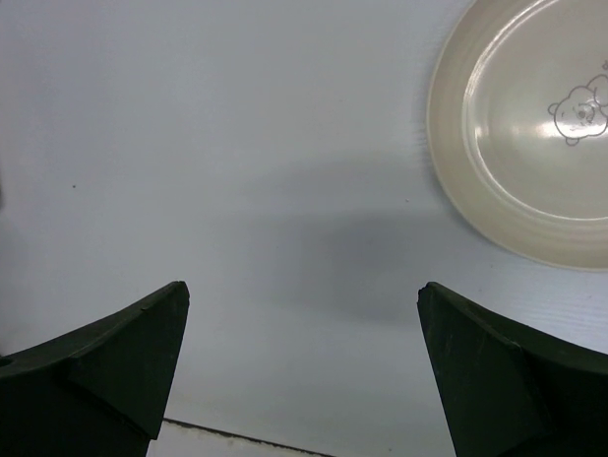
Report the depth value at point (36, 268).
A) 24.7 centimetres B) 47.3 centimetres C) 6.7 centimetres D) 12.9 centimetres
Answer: B
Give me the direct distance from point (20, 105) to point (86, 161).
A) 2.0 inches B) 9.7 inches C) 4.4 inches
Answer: C
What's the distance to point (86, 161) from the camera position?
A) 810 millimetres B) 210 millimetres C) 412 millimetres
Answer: C
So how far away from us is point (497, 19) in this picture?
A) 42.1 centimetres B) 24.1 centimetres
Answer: B
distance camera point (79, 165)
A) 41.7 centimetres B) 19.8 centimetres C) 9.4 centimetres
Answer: A
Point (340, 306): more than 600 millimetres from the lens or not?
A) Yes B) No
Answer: B
